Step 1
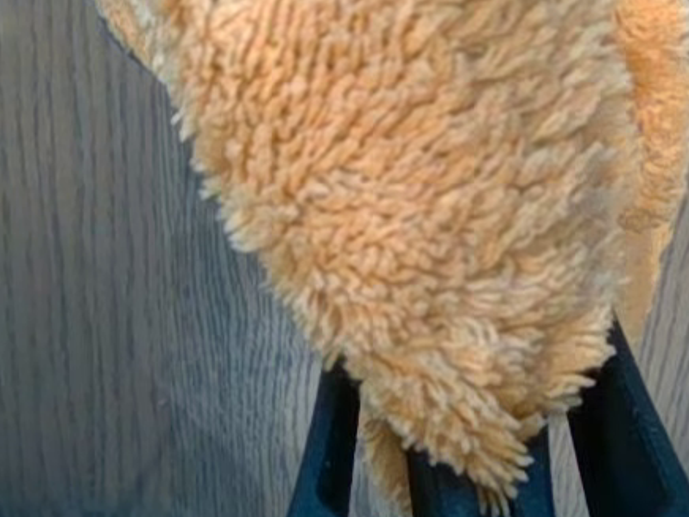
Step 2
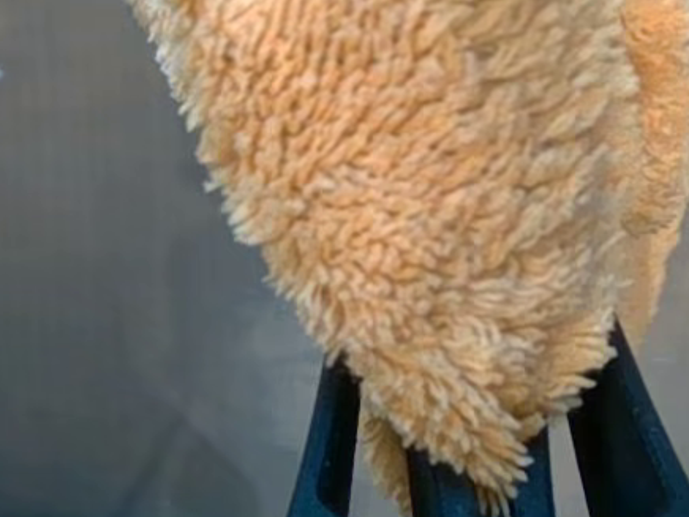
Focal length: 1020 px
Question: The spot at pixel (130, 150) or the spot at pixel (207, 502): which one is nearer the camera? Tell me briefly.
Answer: Pretty sure it's the spot at pixel (130, 150).

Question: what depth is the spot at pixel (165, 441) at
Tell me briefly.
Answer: The depth is 0.480 m.

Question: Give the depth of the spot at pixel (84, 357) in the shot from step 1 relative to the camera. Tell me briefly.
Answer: It's about 0.464 m away.

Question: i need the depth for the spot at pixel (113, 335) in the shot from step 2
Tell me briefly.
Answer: Approximately 0.457 m.

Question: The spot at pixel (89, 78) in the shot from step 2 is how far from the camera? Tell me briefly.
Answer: I'd estimate 0.405 m.

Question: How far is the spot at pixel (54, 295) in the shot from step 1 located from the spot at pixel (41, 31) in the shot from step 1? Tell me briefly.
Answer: About 0.117 m.

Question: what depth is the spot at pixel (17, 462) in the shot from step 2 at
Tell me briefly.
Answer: 0.490 m.

